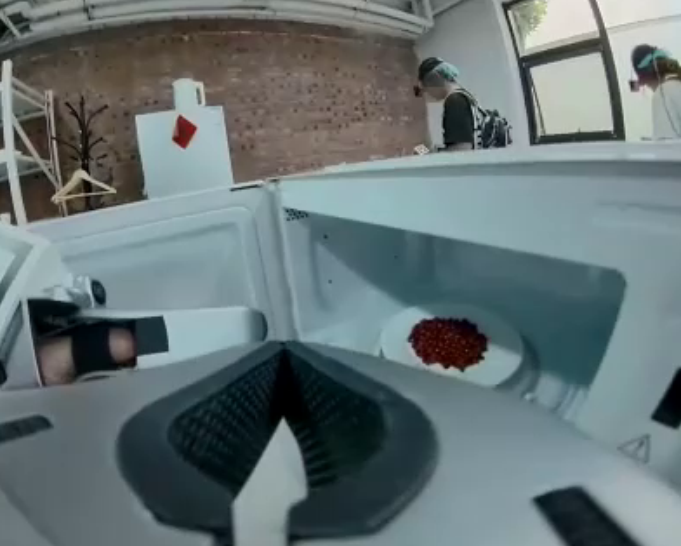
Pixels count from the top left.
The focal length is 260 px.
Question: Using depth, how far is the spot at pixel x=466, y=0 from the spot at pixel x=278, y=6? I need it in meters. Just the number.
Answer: 1.85

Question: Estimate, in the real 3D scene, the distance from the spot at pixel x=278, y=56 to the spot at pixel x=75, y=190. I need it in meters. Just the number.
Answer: 1.84

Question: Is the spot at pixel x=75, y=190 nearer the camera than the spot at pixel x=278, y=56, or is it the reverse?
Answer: spot at pixel x=75, y=190

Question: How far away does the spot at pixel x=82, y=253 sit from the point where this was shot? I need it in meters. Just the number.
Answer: 0.17

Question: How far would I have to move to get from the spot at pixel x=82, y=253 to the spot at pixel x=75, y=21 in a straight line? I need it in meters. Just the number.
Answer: 2.17

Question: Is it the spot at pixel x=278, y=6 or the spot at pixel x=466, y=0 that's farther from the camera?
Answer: spot at pixel x=466, y=0

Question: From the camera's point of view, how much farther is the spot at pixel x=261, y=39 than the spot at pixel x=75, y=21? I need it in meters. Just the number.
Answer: 0.88

